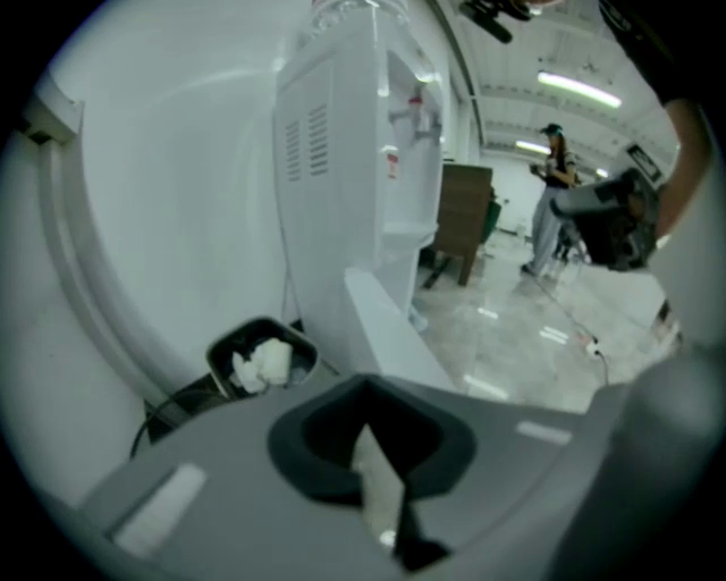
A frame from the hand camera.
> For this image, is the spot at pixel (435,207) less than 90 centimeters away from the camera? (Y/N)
Y
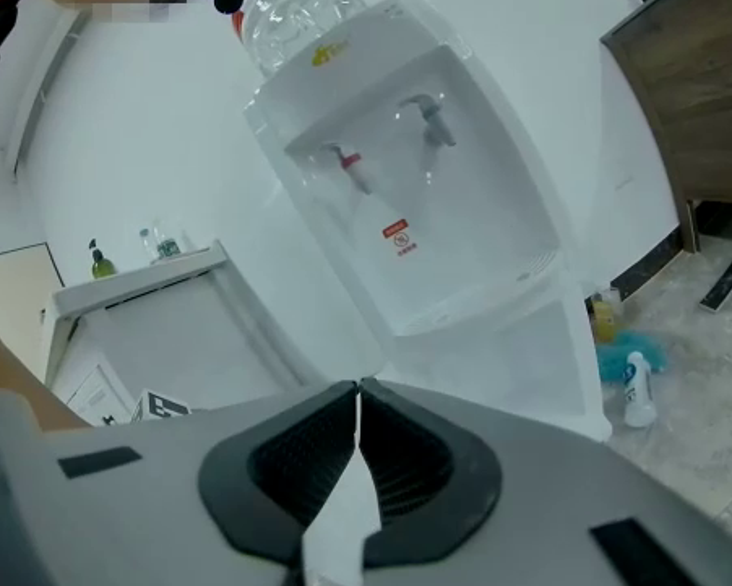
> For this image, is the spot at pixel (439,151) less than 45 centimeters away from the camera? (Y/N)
Y
